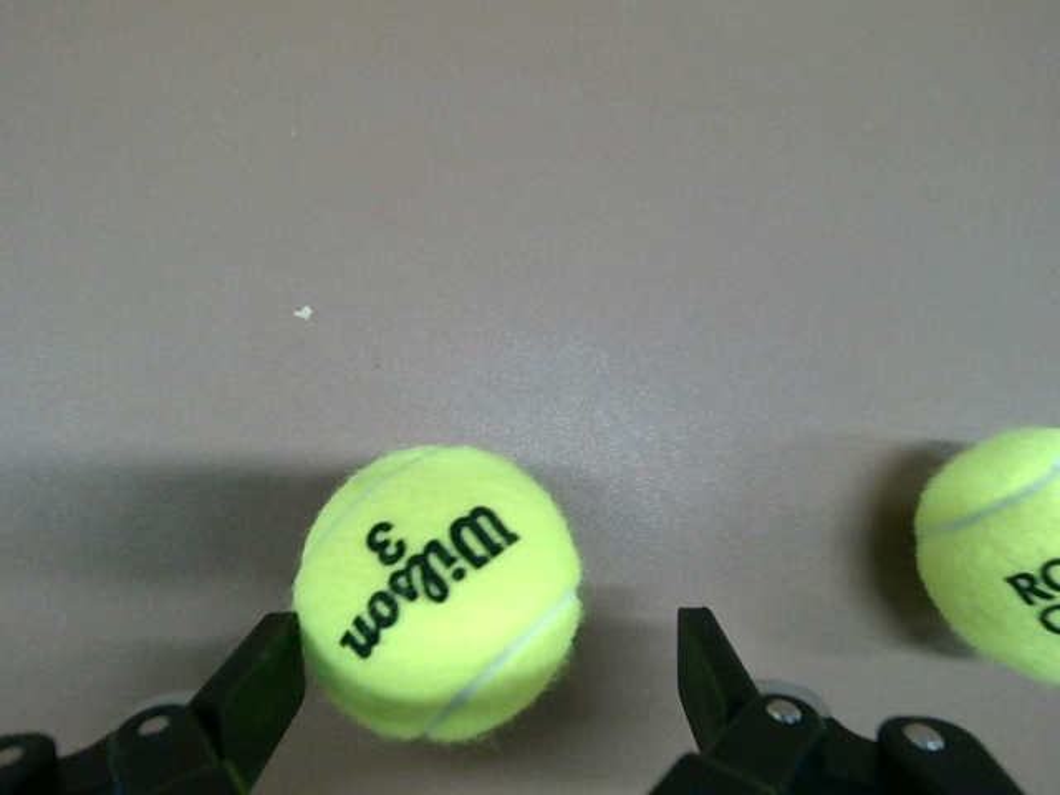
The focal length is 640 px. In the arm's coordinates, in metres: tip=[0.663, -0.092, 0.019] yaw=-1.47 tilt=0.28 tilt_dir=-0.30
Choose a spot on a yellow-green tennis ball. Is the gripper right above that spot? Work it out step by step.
Yellow-green tennis ball: pixel (987, 514)
Where the gripper would land: (491, 633)
Error right in the picture ≈ 0.127 m
Error up in the picture ≈ 0.028 m
Picture right, in the arm's axes = (cos(yaw), sin(yaw)) = (cos(-1.47), sin(-1.47)) = (0.101, -0.995)
Picture up, in the arm's axes = (-sin(yaw), cos(yaw)) = (0.995, 0.101)
Move = error right × picture right + error up × picture up = 0.127 × (0.101, -0.995) + 0.028 × (0.995, 0.101) = (0.041, -0.124) m
Target = tip + move = (0.663, -0.092) + (0.041, -0.124) = (0.704, -0.216) m
Length of the move = √(0.041² + (-0.124)²) = 0.131 m
Lined up (within 0.02 m)? 0.131 ≥ 0.02, so no
